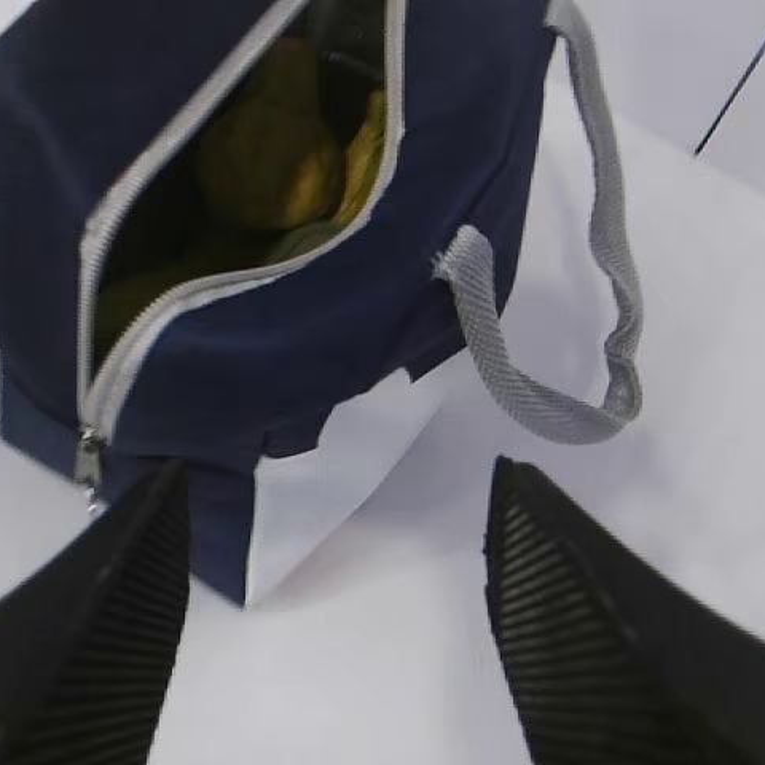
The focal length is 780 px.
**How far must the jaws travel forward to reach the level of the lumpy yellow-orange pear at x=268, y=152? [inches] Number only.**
11

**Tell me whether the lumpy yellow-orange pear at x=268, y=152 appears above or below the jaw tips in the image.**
above

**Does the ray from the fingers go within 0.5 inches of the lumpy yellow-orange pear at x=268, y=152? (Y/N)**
N

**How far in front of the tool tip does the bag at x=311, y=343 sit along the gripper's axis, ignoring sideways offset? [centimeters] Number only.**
8

